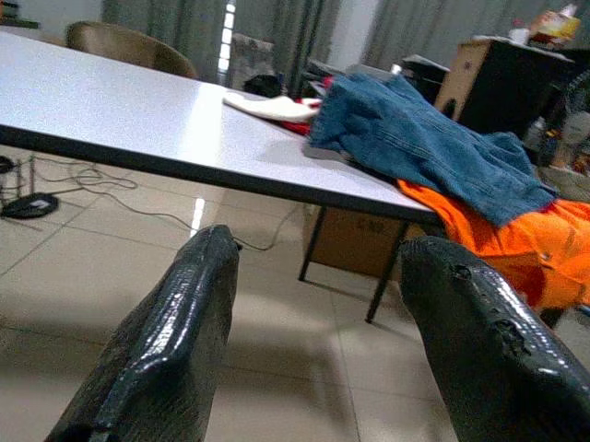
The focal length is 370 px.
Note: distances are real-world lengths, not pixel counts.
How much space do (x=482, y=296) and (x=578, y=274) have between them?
2.051ft

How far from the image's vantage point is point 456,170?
53.8 centimetres

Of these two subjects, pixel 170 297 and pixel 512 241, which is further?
pixel 512 241

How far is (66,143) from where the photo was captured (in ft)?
1.376

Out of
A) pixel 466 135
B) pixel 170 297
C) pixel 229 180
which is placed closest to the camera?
pixel 170 297

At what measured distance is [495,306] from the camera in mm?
67

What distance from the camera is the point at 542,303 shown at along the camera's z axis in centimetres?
56.4

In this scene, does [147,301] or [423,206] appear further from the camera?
[423,206]

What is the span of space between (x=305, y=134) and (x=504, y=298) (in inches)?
27.72

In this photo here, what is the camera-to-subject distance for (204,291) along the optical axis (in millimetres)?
71

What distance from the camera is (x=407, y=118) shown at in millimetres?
597

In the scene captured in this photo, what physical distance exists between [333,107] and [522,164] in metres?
0.410

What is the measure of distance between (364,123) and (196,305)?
56.2 cm

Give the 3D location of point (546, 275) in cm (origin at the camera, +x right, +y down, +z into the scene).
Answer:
(36.5, 8.7, 54.1)

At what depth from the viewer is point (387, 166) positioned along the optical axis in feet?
1.900

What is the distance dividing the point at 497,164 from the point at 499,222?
0.200 m

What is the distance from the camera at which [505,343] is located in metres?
0.062

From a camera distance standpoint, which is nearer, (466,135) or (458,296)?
(458,296)

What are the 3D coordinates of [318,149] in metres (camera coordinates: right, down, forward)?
(0.040, -0.121, 0.672)

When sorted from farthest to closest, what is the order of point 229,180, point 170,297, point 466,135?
point 466,135 > point 229,180 > point 170,297

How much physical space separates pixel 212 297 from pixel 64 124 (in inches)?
19.01

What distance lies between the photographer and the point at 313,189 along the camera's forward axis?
480 mm

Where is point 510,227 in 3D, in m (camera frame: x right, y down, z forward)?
(0.304, 0.016, 0.526)
